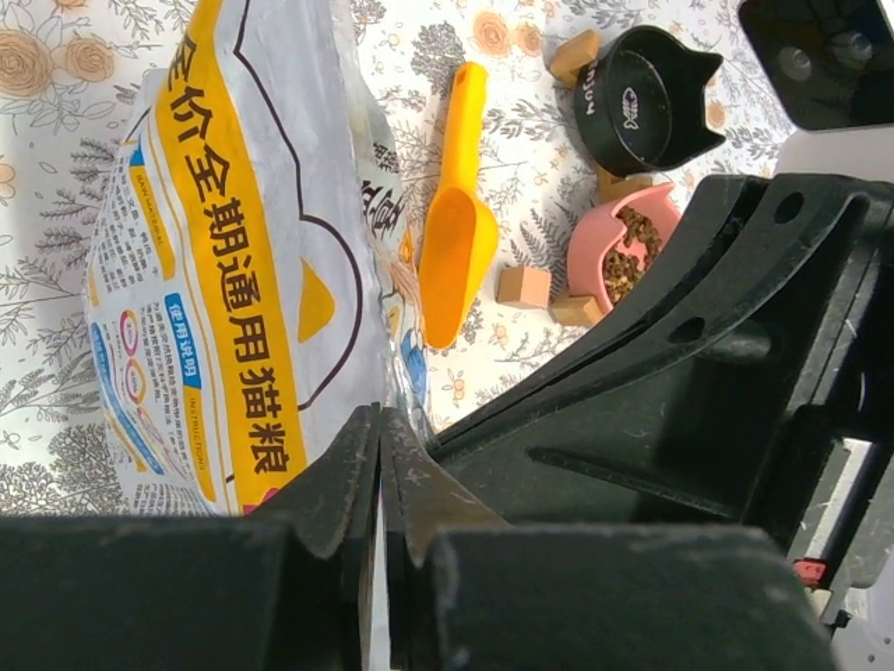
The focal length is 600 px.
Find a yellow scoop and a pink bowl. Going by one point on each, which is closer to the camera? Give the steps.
Yellow scoop: at (460, 243), depth ≈ 43.4 cm
Pink bowl: at (599, 231), depth ≈ 49.9 cm
Comparison: 43.4 < 49.9
Answer: yellow scoop
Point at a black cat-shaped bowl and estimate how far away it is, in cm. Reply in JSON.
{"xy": [641, 87], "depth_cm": 55.5}
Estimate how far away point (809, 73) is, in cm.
16.1
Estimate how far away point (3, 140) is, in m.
0.346
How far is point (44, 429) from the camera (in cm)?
35.5
